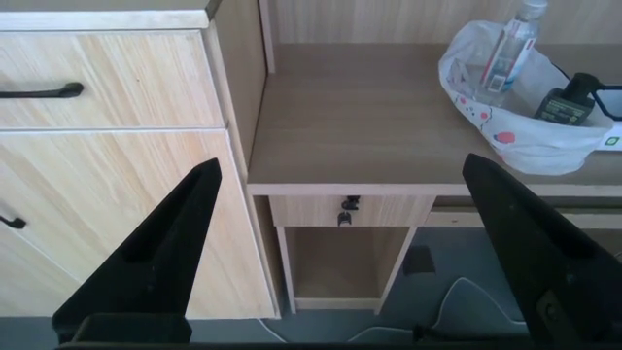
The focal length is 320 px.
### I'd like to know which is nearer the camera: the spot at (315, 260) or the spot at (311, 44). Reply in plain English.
The spot at (311, 44).

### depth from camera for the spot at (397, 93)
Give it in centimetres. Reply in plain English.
Maybe 66.1 centimeters.

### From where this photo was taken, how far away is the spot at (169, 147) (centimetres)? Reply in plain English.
Depth: 44.6 centimeters.

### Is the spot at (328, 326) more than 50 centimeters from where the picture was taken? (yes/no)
yes

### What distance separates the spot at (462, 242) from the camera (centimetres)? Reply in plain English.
Depth: 121.2 centimeters.

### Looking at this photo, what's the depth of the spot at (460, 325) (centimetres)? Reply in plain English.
It's roughly 104.8 centimeters from the lens.

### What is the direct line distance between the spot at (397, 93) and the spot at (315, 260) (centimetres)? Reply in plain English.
I'd say 61.3 centimeters.

